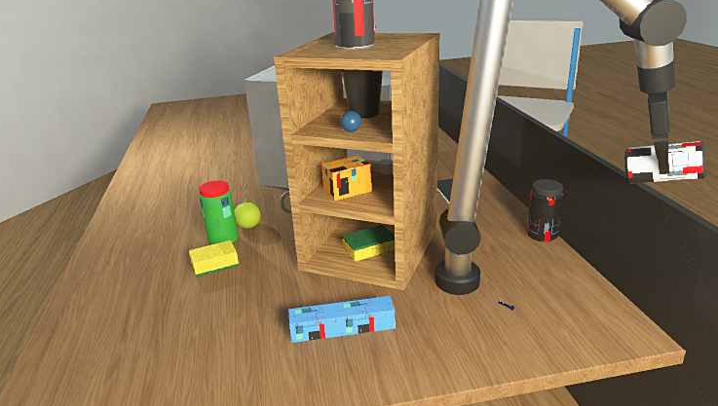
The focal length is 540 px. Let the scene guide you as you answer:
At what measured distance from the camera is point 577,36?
2.61 meters

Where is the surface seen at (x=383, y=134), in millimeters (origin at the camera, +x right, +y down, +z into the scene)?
(45, -126, 1004)

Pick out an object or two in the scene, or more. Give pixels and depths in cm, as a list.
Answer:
- ball [351, 121]: 100.0 cm
- jar [218, 212]: 123.3 cm
- can [354, 16]: 96.2 cm
- sponge [213, 258]: 116.6 cm

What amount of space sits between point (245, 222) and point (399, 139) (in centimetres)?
53.3

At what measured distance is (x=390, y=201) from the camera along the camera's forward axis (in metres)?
1.08

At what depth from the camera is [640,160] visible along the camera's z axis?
0.98 m

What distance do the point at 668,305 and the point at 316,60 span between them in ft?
2.98

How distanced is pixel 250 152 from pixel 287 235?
2.017 ft

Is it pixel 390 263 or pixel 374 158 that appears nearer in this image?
pixel 390 263

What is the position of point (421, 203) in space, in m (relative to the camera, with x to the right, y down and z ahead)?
(0.129, 0.000, 1.133)

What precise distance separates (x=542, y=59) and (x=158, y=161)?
6.345 ft

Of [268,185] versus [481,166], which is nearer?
[481,166]

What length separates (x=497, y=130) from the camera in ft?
6.26

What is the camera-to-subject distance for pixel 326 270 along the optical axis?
1.14 m

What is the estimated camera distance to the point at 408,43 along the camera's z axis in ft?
3.35

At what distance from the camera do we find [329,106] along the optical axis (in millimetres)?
1178

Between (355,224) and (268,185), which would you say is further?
(268,185)

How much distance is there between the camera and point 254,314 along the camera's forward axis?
3.413ft
